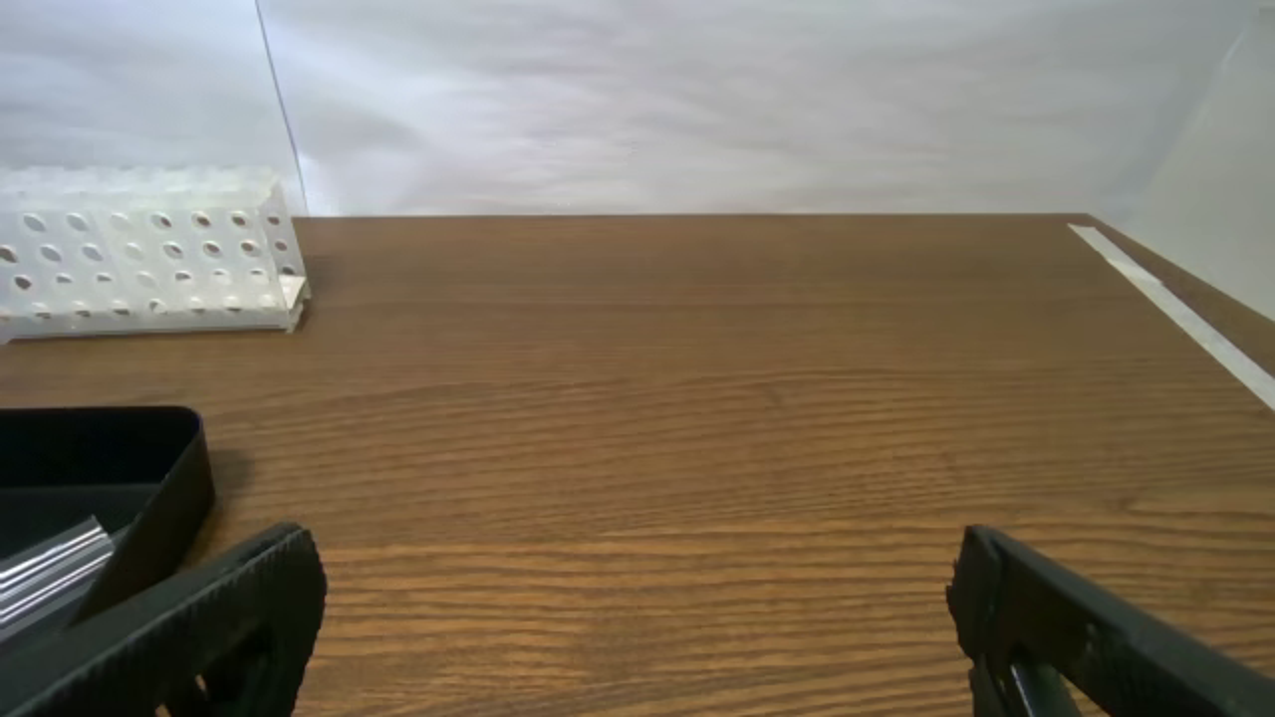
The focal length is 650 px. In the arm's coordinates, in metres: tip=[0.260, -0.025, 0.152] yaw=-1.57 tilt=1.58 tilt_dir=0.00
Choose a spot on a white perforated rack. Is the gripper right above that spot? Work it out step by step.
White perforated rack: pixel (144, 249)
Spot straight below the gripper: below the picture
Error right in the picture ≈ -0.315 m
Error up in the picture ≈ 0.278 m
Picture right, in the arm's axes = (cos(yaw), sin(yaw)) = (cos(-1.57), sin(-1.57)) = (0.001, -1.000)
Picture up, in the arm's axes = (-sin(yaw), cos(yaw)) = (1.000, 0.001)
Move = error right * picture right + error up * picture up = -0.315 * (0.001, -1.000) + 0.278 * (1.000, 0.001) = (0.278, 0.315) m
Target = tip + move = (0.260, -0.025) + (0.278, 0.315) = (0.538, 0.290) m
Length of the move = sqrt(0.278^2 + 0.315^2) = 0.420 m
Lined up (within 0.02 m)? 0.420 >= 0.02, so no
